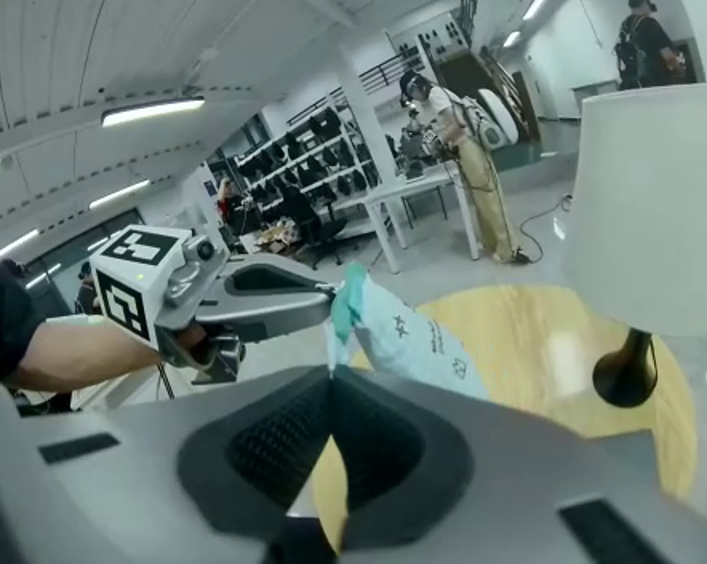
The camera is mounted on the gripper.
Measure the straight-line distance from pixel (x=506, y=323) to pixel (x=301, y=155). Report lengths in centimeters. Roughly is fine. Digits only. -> 328
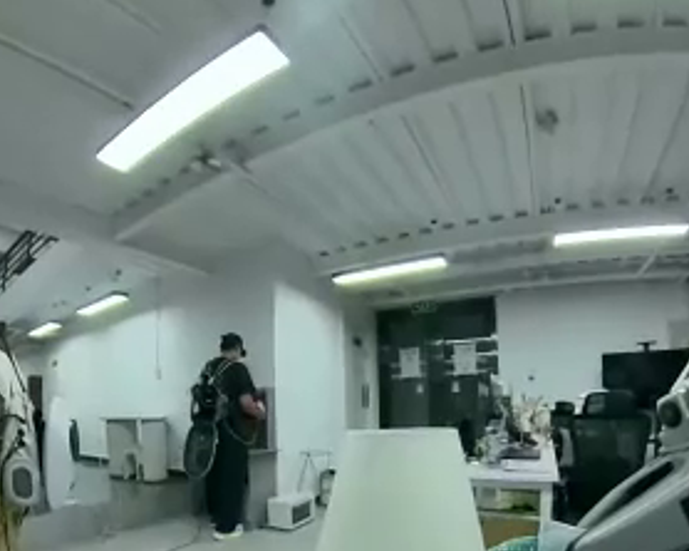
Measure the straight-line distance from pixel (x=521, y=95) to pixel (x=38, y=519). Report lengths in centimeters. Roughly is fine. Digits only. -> 476
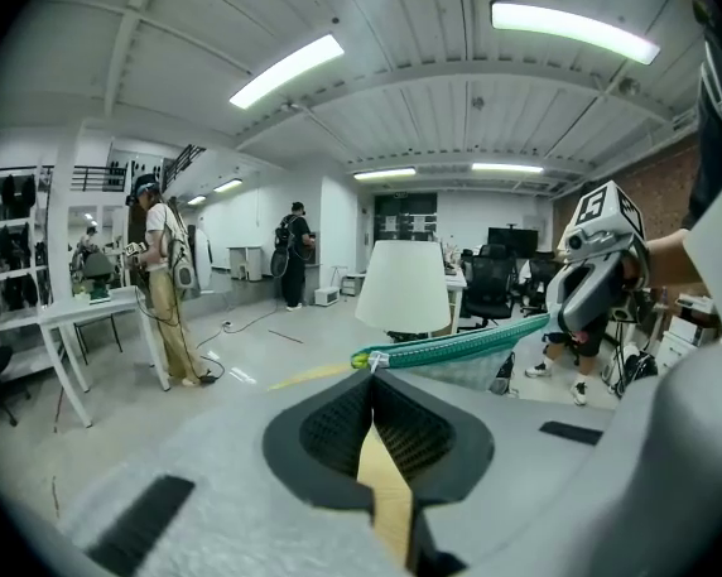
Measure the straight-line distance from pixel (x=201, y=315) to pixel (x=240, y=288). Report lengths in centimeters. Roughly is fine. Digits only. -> 86
